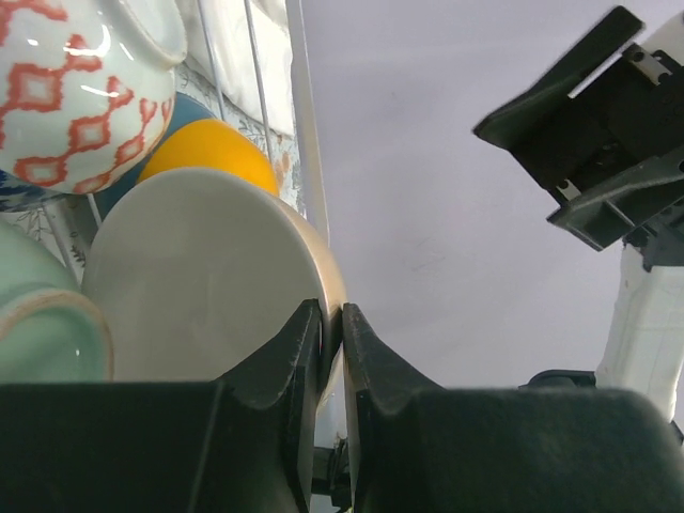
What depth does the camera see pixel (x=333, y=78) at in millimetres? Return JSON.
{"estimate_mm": 652}

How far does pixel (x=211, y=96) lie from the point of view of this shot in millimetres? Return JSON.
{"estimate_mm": 391}

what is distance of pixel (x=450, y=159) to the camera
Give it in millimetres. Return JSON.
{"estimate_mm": 672}

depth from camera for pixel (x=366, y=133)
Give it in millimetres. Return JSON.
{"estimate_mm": 675}

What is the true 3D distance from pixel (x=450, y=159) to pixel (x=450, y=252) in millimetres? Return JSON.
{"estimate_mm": 160}

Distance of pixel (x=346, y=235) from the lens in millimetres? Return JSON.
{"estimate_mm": 746}

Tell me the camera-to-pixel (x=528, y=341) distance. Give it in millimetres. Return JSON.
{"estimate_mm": 763}

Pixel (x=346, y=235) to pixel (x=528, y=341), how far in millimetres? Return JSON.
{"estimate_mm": 385}

